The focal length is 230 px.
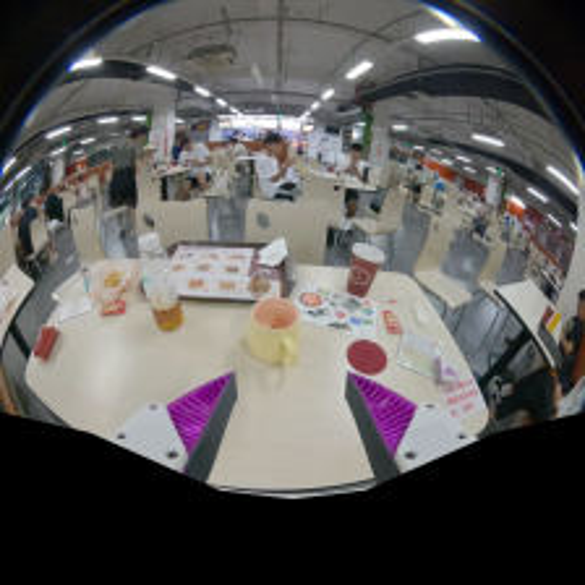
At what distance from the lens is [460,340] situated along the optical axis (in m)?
1.593

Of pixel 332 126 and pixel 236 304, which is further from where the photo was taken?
pixel 332 126

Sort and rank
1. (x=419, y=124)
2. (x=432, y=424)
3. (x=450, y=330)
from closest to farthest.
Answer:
(x=432, y=424) < (x=450, y=330) < (x=419, y=124)

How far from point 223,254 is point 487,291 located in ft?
6.586

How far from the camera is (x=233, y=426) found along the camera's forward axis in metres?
0.300

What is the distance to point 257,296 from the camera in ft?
1.823

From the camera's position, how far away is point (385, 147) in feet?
18.356

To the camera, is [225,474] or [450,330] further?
[450,330]

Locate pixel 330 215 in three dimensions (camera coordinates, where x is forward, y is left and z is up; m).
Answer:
(1.829, -0.314, 0.641)

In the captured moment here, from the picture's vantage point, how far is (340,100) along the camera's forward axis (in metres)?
5.264

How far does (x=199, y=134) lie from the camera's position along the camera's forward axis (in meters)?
5.572

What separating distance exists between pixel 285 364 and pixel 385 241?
3.217m

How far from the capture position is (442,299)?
1.240 metres

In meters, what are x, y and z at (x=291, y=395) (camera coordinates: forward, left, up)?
(0.360, 0.003, -0.176)

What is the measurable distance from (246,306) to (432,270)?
155.0cm

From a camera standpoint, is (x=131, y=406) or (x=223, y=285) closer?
(x=131, y=406)

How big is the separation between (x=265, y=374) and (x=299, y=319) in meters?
0.118

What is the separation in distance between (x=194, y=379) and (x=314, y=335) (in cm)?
26.0

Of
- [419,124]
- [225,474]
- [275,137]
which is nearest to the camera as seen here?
[225,474]

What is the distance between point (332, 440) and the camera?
0.297m

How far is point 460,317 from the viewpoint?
1.428m

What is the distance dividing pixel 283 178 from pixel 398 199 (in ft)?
4.418

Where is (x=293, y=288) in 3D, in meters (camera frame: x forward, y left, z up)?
(0.570, -0.002, 0.008)
